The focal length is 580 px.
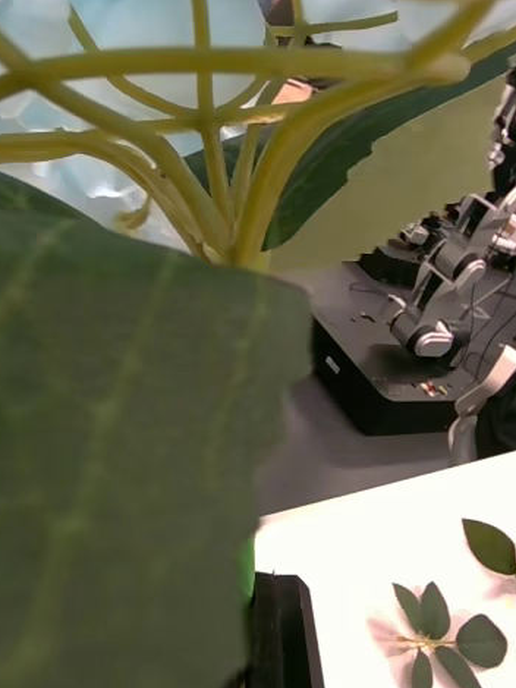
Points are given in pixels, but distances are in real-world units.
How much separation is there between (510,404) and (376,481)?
2.385 ft

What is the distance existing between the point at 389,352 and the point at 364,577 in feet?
6.38

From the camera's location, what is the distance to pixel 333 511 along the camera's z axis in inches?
24.85

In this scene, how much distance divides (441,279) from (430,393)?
453 mm

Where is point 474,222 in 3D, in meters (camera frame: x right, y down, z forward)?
(0.818, -0.463, 2.164)

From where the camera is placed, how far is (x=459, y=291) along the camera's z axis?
89.78 inches

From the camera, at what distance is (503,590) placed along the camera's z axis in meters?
0.64

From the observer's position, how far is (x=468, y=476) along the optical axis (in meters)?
0.80

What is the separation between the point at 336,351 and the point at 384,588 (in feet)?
5.85

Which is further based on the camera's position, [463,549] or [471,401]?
[471,401]

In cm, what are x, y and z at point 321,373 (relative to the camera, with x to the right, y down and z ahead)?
(26.1, 11.7, 239.3)

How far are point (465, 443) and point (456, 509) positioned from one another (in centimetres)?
89.6

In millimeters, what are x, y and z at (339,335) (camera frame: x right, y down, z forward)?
(334, -40, 2386)

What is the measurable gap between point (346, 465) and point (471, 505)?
128.3 cm

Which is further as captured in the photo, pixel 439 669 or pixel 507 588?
pixel 507 588

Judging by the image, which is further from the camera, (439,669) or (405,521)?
(405,521)

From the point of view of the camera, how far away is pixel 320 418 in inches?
86.01

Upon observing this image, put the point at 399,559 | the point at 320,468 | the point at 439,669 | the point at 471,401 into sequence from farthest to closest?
the point at 320,468 > the point at 471,401 > the point at 399,559 > the point at 439,669

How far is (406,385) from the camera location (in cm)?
227.7

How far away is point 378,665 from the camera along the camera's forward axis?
19.67 inches

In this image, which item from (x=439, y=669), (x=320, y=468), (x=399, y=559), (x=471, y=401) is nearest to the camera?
(x=439, y=669)

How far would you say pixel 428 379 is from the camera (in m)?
2.40

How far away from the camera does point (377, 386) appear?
2.17m
